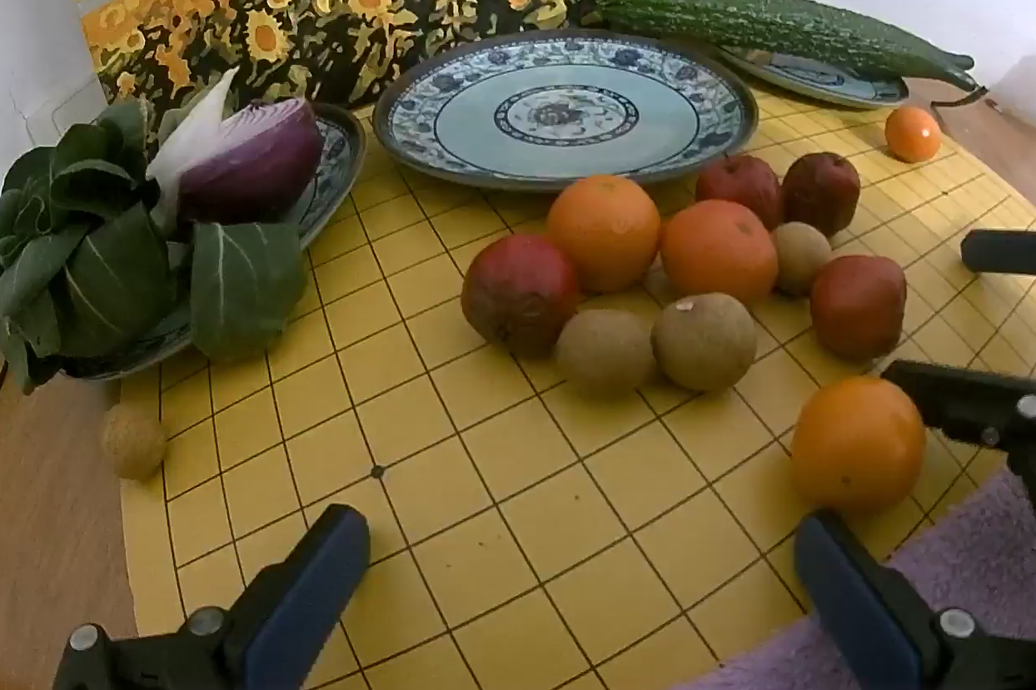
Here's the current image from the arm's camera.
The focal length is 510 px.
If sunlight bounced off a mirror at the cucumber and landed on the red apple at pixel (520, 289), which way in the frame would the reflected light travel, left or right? left
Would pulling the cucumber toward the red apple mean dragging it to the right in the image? no
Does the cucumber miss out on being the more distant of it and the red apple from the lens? no
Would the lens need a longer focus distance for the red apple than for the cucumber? no
